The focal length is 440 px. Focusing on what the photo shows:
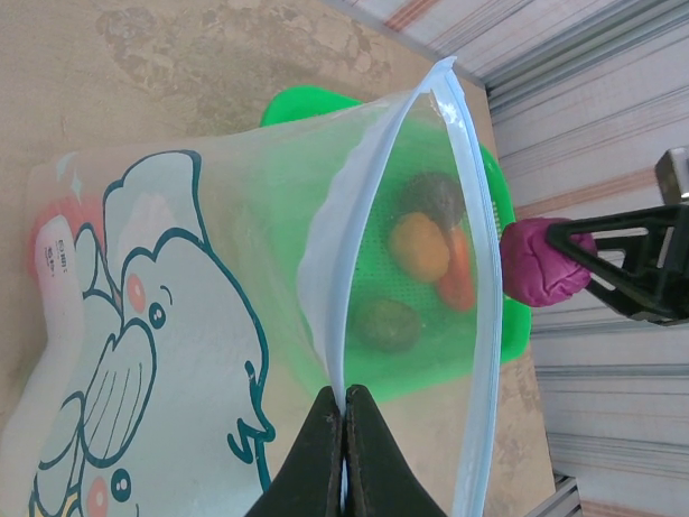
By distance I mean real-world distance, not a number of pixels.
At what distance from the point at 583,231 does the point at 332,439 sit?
0.964 feet

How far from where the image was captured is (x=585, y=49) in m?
0.74

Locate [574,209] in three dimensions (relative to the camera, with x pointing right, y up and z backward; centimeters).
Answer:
(40.2, 8.6, -76.7)

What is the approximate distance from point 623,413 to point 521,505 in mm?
234

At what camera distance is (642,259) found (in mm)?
289

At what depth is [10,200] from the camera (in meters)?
0.29

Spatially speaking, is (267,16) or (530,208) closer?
(267,16)

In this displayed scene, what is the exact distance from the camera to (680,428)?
653 mm

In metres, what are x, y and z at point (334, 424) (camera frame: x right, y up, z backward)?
(-0.002, -0.029, -0.076)

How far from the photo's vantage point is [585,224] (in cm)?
30.7

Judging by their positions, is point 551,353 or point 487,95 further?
point 487,95

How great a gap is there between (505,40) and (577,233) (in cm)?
57.6

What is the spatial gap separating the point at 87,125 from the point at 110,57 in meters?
0.07

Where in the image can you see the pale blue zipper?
(476, 213)

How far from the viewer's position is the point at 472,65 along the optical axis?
80.7cm

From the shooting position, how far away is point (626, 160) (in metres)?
0.71

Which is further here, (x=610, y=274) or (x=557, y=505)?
(x=557, y=505)

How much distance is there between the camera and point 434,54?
746mm
